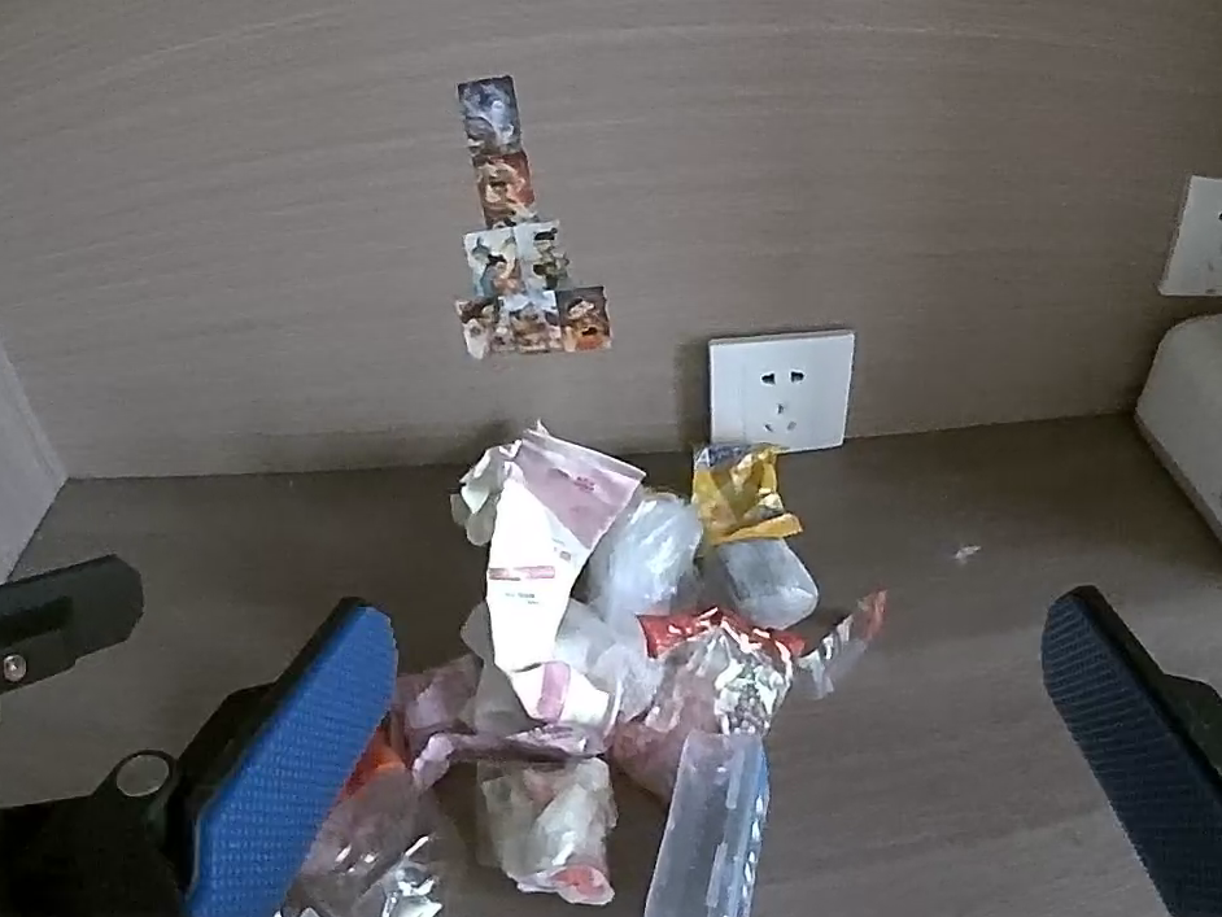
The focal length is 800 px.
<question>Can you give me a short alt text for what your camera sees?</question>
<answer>Two blue gripper pads reach towards a heap of crumpled wrappers and plastic on a brown wooden surface.</answer>
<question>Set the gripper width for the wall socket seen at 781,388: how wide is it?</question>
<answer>0.086 meters</answer>
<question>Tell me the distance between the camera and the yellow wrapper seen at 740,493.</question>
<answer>0.452 meters</answer>
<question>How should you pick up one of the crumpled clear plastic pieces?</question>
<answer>Close the fingers gently around a bunched-up part and lift slowly so it doesn't slip out.</answer>
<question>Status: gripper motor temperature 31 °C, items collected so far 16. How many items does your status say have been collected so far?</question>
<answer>The status says 16 items have been collected so far.</answer>
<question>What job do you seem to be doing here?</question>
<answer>Probably clearing up litter</answer>
